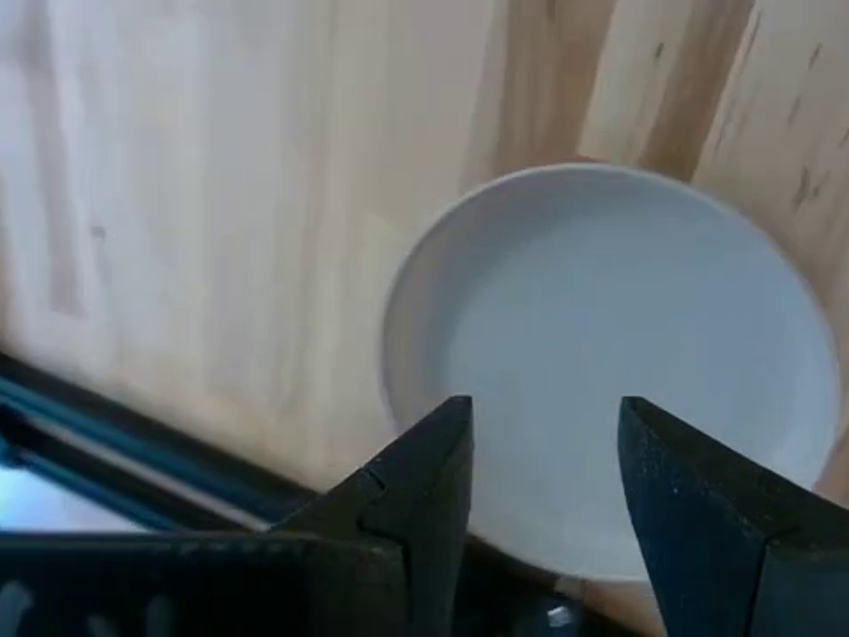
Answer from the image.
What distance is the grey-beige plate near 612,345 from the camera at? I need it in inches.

9.5 inches.

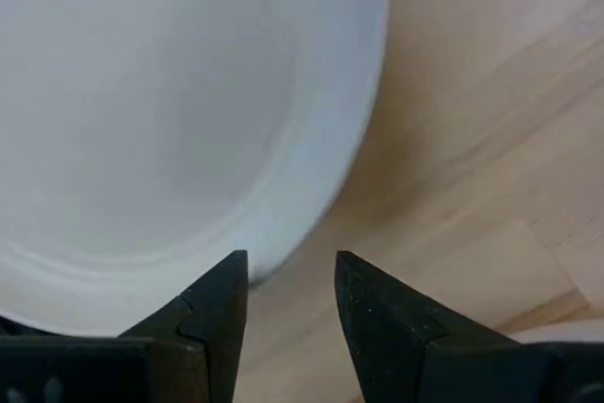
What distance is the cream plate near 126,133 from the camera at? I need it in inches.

5.3 inches.

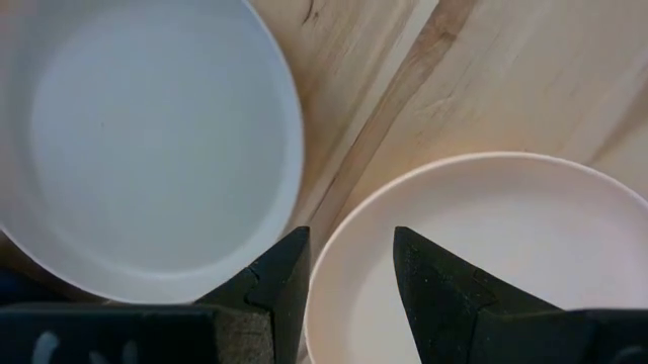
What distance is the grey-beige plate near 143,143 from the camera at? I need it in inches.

7.1 inches.

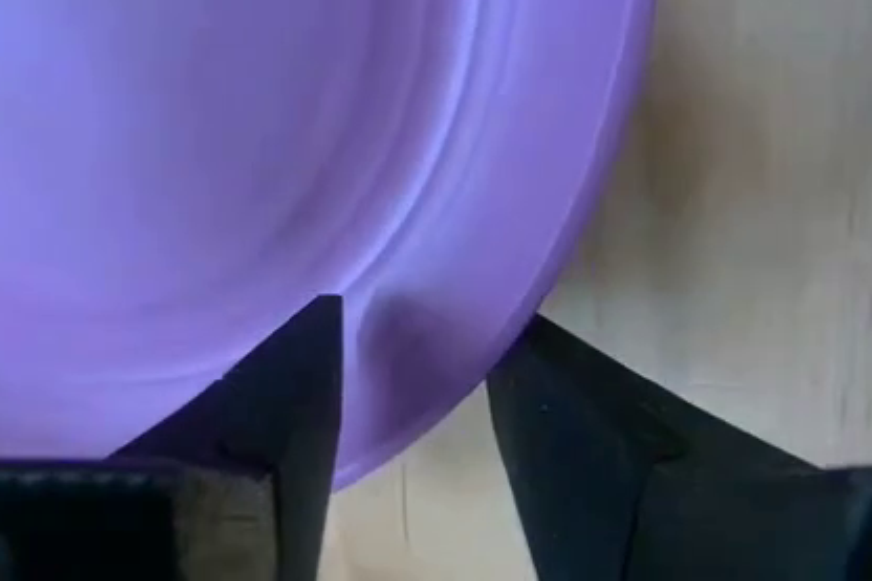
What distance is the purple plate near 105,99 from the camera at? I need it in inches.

4.4 inches.

